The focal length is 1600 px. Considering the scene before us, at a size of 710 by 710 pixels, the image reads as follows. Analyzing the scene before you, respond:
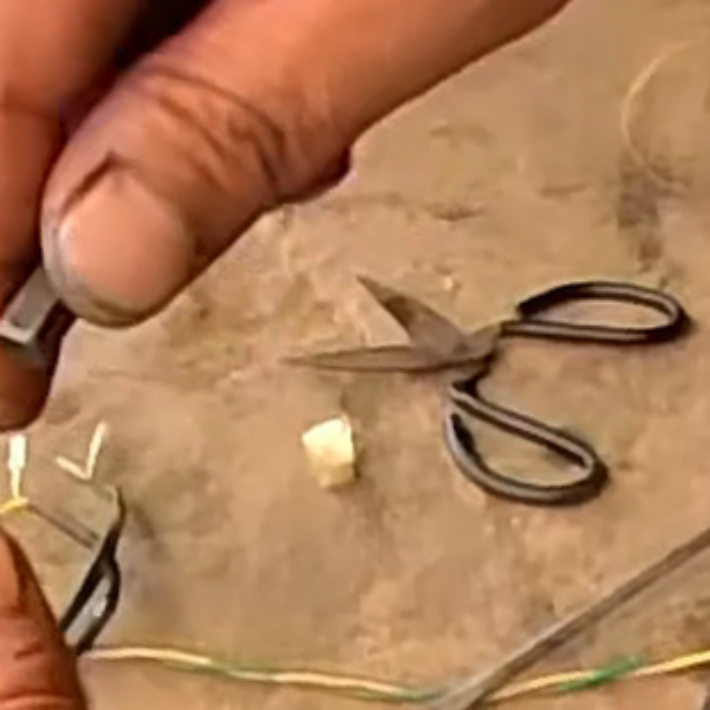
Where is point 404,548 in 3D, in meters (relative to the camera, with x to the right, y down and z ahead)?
(0.023, 0.088, 0.728)

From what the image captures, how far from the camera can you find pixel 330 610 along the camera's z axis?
715 millimetres

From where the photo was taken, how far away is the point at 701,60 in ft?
3.315

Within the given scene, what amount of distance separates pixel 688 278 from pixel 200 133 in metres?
0.680

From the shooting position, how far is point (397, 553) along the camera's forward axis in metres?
0.727

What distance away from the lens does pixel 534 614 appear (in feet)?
2.273

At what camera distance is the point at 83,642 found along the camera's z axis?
70.5 cm

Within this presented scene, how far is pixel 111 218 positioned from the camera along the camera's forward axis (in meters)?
0.198

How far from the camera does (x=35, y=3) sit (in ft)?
0.632

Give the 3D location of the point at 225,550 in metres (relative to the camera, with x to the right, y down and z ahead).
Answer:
(-0.060, 0.091, 0.751)

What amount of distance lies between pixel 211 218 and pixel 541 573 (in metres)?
0.527

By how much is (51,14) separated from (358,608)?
0.545 metres

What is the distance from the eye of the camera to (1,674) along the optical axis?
184mm

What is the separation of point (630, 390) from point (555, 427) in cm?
4.9

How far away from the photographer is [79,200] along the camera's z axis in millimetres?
198

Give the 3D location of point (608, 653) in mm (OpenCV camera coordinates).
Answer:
(107, 127, 670)
